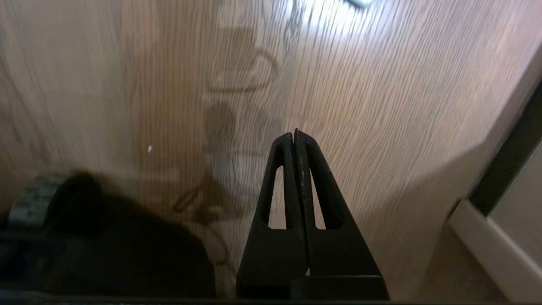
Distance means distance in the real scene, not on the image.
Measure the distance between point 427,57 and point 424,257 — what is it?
0.433 meters

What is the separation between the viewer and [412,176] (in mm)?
504

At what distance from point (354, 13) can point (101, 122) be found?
0.423m

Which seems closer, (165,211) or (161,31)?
(161,31)

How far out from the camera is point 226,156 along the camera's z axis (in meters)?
0.482

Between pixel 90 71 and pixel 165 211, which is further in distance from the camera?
pixel 165 211

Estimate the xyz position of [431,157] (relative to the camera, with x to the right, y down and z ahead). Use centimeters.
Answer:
(28.1, 0.9, 48.6)

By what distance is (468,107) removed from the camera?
44.0 centimetres

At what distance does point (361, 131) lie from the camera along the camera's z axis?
1.523 ft

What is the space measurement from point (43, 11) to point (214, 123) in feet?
0.887

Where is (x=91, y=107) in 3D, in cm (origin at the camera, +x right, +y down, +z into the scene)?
(-28.5, -7.2, 43.5)

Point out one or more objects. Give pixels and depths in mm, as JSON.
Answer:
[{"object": "white baseboard", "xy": [490, 250], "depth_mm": 447}]

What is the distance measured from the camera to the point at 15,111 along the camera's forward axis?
0.437 metres

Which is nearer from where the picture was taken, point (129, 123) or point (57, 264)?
point (57, 264)

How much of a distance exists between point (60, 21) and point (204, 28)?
19.7cm

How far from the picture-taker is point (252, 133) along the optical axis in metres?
0.462

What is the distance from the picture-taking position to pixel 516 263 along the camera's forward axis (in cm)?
40.2

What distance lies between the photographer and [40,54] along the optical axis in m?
0.396
